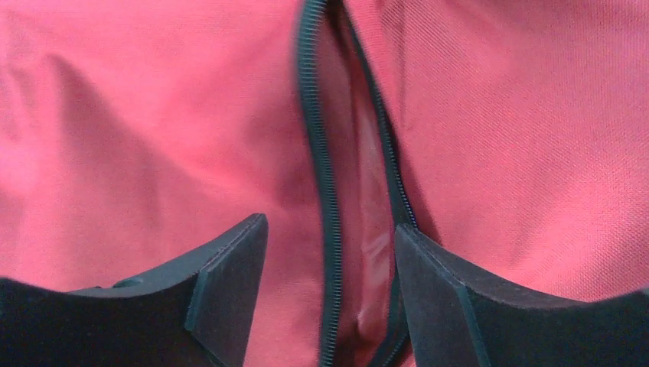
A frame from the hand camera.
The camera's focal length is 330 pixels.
Operator: Which of the spot at pixel (90,253) and the spot at pixel (213,303) is the camera farther from?
Robot: spot at pixel (90,253)
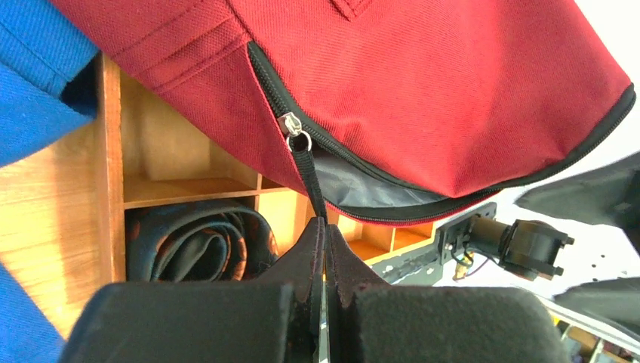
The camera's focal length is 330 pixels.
Operator: Which of the spot at pixel (340,92) and the spot at pixel (195,169) is the camera farther from?
Robot: spot at pixel (195,169)
